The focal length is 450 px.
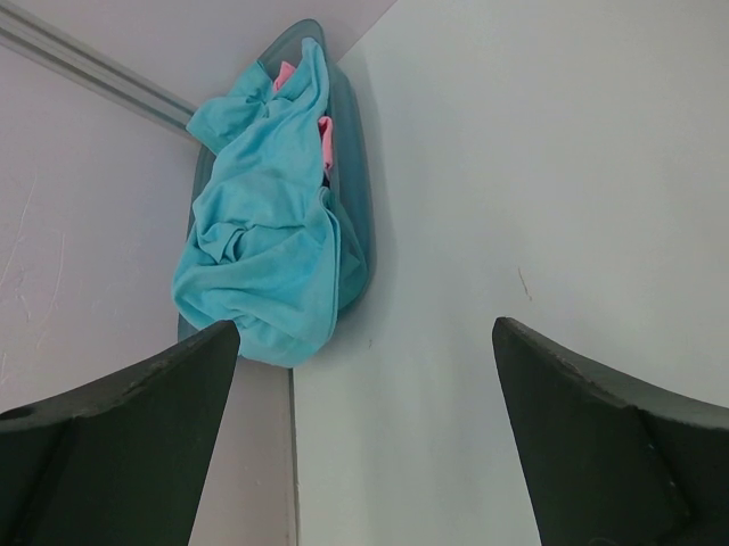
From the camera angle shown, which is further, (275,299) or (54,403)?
(275,299)

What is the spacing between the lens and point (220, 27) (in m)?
0.500

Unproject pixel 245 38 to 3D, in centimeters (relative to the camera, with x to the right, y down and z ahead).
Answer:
(-14.4, -27.9, 51.5)

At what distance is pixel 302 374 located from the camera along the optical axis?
42.8 centimetres

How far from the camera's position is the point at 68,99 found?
1.580ft

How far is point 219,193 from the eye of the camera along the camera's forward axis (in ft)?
1.229

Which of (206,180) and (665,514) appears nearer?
(665,514)

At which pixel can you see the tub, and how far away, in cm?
(354, 171), 41.0 cm

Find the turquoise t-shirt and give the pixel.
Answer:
(268, 228)

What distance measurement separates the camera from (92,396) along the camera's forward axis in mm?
84

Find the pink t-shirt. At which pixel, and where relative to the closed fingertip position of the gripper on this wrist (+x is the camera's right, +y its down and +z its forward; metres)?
(325, 127), offset (-0.034, -0.140, 0.217)

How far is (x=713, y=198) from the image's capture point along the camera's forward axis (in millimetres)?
229

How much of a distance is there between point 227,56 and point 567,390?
56.6 cm

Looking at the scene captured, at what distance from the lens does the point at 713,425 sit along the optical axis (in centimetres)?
6.0

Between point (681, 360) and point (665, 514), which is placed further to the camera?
point (681, 360)

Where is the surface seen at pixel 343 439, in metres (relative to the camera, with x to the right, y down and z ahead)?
(-0.021, 0.134, 0.365)

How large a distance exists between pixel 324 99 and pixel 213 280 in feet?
0.575

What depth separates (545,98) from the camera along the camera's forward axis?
322 mm

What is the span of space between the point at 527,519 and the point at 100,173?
507 mm

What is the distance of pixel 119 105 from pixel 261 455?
44.2cm
